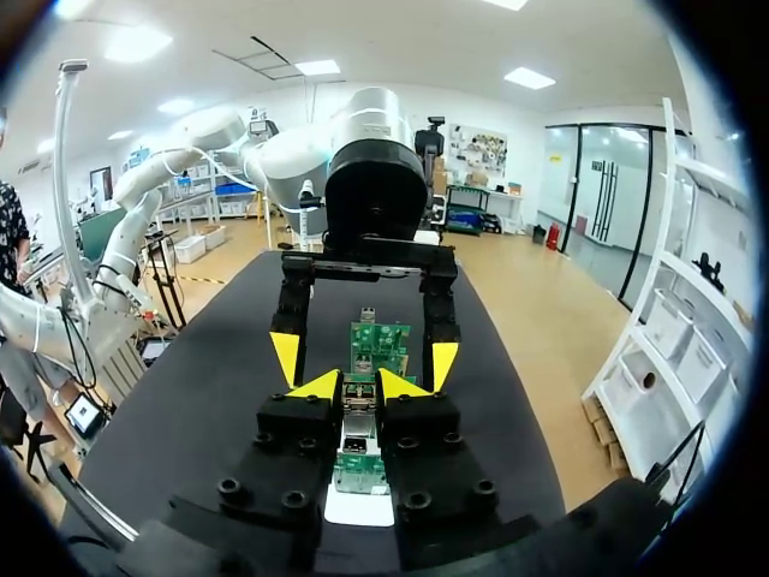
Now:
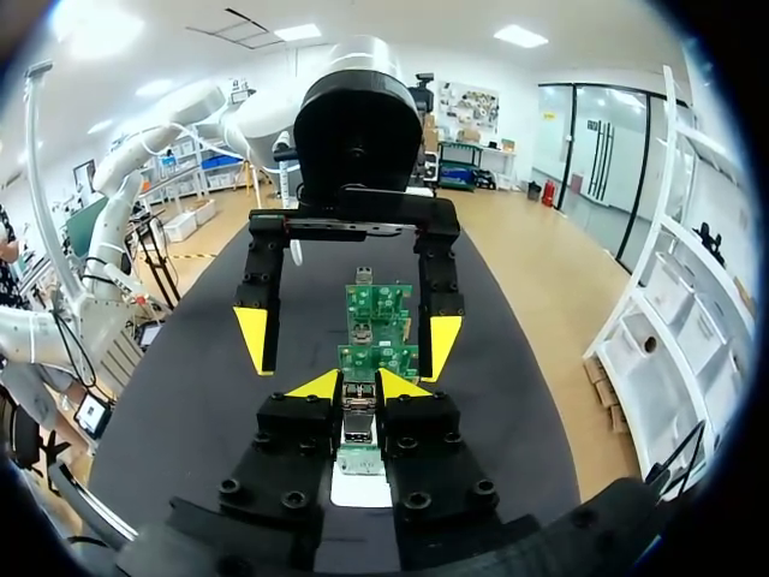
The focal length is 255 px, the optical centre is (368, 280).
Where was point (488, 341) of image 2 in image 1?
[482, 380]
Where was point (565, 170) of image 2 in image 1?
[570, 212]
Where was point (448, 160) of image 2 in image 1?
[456, 204]
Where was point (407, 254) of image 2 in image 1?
[410, 296]
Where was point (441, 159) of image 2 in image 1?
[449, 202]
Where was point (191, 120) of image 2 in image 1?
[212, 147]
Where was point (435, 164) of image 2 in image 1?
[443, 207]
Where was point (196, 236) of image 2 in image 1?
[204, 260]
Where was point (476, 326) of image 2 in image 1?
[470, 363]
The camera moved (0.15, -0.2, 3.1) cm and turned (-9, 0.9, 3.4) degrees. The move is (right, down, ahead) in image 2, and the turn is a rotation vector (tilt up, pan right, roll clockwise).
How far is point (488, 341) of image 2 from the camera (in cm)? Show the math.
In image 1: (482, 380)
Lens distortion: too large to triangulate
Depth ≈ 36.5 cm
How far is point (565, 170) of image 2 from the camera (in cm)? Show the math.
In image 1: (570, 212)
Lens distortion: too large to triangulate
Depth ≈ 298.6 cm
